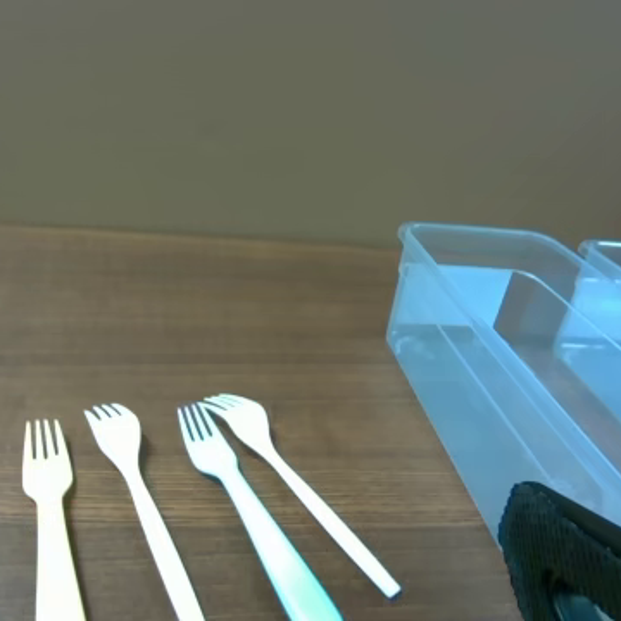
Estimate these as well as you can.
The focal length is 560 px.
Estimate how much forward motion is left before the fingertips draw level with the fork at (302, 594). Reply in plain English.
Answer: The along-axis distance from the fingertips to the fork at (302, 594) works out to 105 mm.
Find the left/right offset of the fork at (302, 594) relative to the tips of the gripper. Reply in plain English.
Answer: Lining my fingers up with the fork at (302, 594) takes a sideways move of 28 mm right.
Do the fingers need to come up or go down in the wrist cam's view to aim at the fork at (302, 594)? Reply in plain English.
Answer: For the fingers to point right at the fork at (302, 594), the wrist-cam view says move down.
